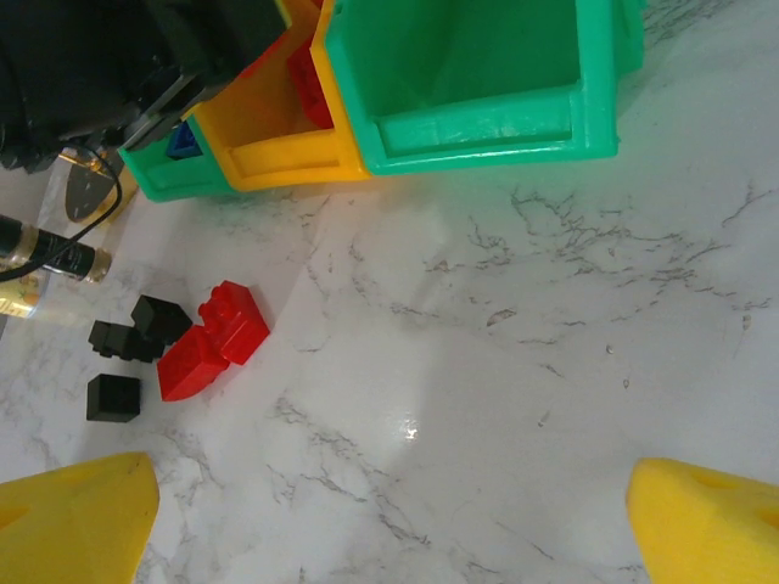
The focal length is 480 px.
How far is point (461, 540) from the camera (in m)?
0.203
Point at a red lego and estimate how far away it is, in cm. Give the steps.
Position in the image: (234, 323)
Edges: (215, 287), (250, 357)
Apparent size = √((250 − 215)² + (357 − 287)²) = 78 px
Real size ≈ 5.1 cm
Distance from the camera = focal length × real size ÷ apparent size = 480 × 5.1 ÷ 78 = 31.4 cm
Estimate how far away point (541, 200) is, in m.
0.224
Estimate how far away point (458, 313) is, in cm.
23.3
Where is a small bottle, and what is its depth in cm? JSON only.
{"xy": [26, 243], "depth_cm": 42.5}
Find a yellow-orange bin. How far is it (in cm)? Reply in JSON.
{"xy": [265, 145], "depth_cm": 28.5}
